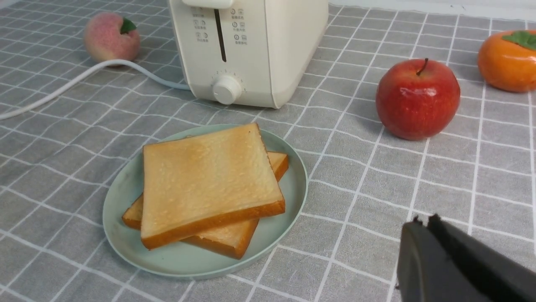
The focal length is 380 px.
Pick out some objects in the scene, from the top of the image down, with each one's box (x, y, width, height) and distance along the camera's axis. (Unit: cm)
1. white toaster: [168, 0, 160, 109]; 39.6 cm
2. pink peach: [83, 12, 57, 50]; 53.7 cm
3. orange persimmon: [477, 30, 59, 63]; 42.7 cm
4. red apple: [376, 58, 85, 83]; 36.2 cm
5. toasted bread slice: [141, 123, 144, 127]; 33.0 cm
6. light green plate: [103, 125, 205, 155]; 31.3 cm
7. toasted bread slice: [122, 152, 167, 107]; 30.3 cm

